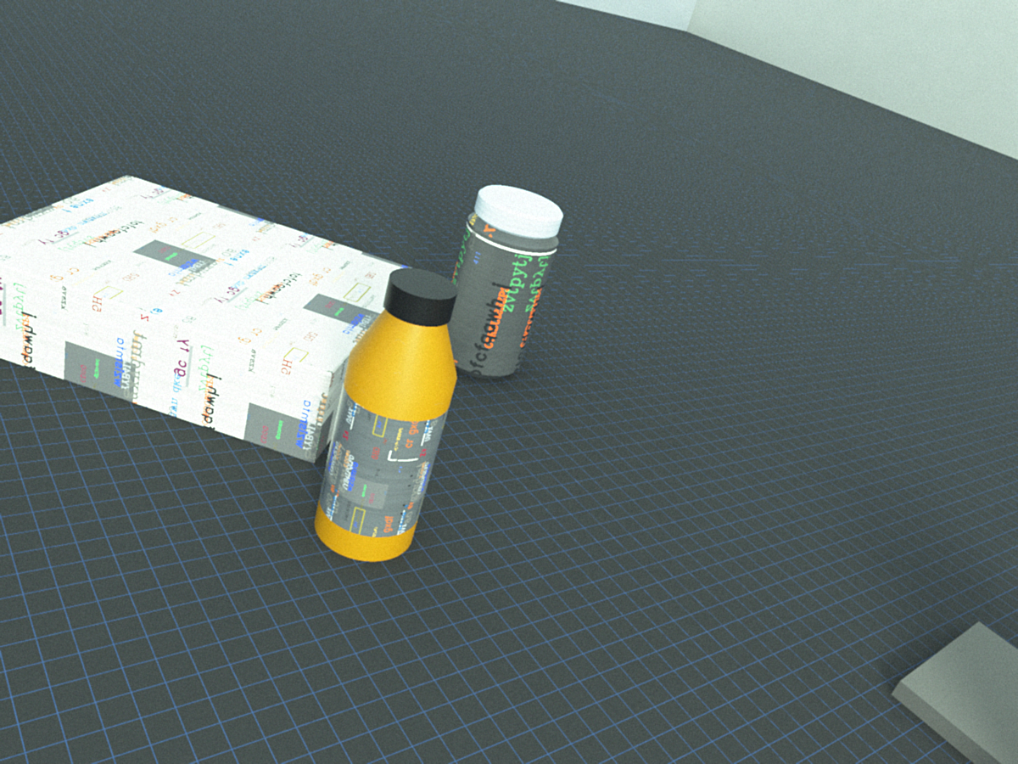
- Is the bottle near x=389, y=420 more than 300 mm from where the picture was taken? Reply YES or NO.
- YES.
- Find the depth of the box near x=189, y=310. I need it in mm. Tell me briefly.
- 465 mm, roughly.
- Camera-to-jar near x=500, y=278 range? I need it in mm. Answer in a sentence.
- It's about 567 mm away.
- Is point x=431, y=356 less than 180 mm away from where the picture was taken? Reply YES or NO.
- NO.
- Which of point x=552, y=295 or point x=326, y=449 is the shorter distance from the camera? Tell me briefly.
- Point x=326, y=449, I think.
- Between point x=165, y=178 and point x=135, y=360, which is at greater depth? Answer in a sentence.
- It's point x=165, y=178.
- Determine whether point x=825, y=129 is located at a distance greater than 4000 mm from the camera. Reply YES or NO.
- NO.
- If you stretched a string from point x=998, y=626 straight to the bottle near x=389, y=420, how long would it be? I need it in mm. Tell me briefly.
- About 384 mm, straight-line.
